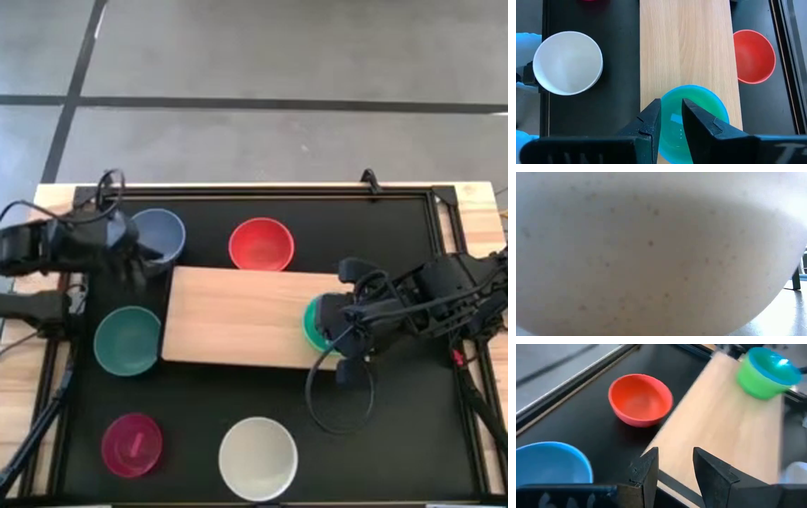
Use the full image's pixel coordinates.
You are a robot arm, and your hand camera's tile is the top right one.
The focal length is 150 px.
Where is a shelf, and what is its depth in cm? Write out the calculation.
Location: (684, 45)
Opposite edges: (640, 65), (735, 64)
Apparent size = sqrt((735 - 640)^2 + (65 - 64)^2) = 95 px
Real size ≈ 19.1 cm
Depth = focal length * real size / apparent size = 150 * 19.1 / 95 = 30.2 cm
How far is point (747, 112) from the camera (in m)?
0.445
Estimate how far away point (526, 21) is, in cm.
42.9
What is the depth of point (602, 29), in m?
0.428
